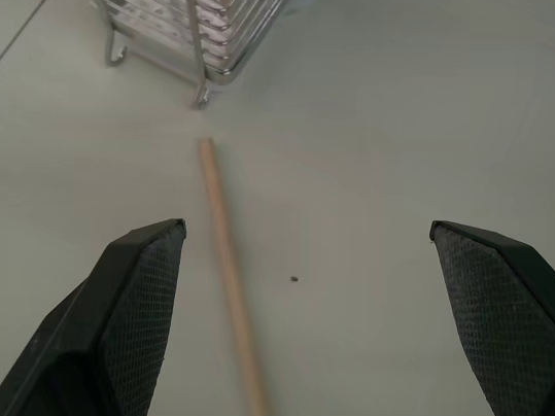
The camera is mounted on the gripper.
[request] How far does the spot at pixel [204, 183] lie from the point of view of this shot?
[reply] 0.204 m or so.
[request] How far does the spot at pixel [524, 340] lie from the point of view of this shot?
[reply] 0.068 m or so.
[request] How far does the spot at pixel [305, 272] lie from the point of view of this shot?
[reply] 0.194 m or so.
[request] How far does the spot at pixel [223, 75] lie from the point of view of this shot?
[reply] 0.200 m or so.
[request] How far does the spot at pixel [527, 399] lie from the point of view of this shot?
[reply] 0.067 m or so.
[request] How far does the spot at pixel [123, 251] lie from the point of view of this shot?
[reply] 0.075 m or so.
